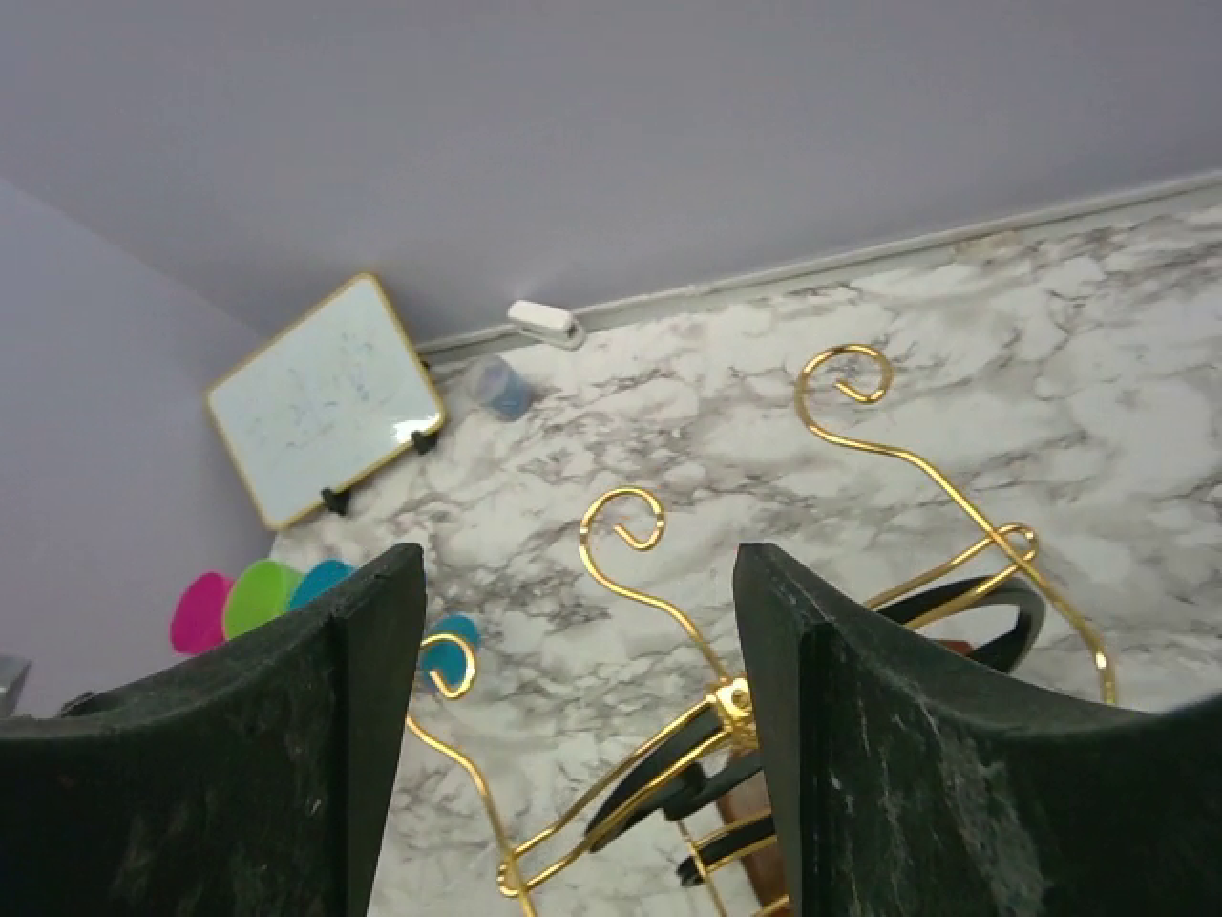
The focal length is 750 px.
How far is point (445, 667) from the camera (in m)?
0.751
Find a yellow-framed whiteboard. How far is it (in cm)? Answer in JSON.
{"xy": [333, 396], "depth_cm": 92.2}
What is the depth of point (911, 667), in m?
0.083
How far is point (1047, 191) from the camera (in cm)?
62.8
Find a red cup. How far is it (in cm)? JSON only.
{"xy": [197, 629], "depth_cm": 73.6}
